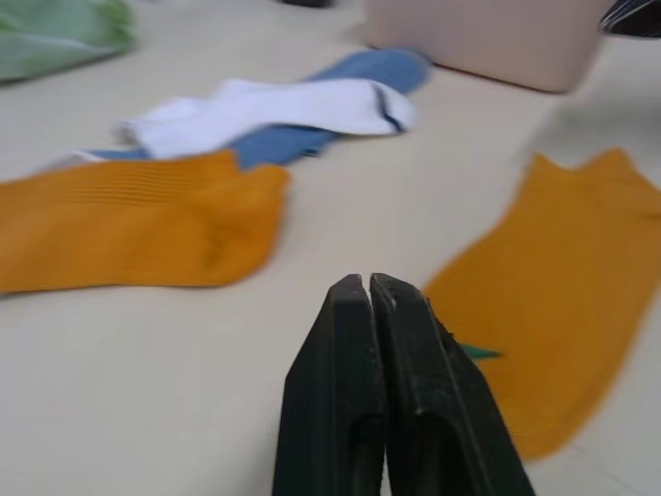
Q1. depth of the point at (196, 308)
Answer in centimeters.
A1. approx. 17.9 centimeters

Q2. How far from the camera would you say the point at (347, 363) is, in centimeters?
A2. approx. 6.2 centimeters

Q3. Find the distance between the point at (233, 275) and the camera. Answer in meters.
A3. approx. 0.191 meters

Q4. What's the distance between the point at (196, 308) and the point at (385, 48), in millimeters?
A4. approx. 345 millimeters

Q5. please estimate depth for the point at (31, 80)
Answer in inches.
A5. approx. 14.1 inches

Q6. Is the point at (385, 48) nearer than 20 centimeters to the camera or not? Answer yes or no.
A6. no

